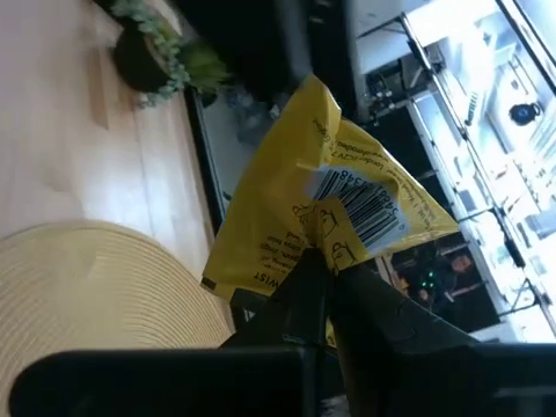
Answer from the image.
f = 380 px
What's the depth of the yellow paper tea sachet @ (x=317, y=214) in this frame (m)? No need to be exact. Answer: approximately 0.10 metres
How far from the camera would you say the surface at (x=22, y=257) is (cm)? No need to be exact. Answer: approximately 28 centimetres
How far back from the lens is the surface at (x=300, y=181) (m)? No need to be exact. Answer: approximately 0.10 metres
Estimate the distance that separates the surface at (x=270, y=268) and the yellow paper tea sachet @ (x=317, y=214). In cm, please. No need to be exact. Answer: approximately 2 centimetres
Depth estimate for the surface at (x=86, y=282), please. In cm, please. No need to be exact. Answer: approximately 32 centimetres
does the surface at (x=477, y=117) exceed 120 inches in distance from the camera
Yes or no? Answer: yes
